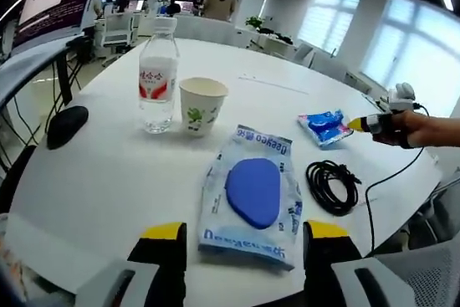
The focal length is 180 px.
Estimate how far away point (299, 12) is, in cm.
362.6
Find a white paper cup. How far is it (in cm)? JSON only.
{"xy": [203, 95], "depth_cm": 22.3}
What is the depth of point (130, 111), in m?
0.275
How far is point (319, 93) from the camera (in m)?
0.719
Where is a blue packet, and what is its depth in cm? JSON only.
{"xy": [326, 127], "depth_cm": 38.4}
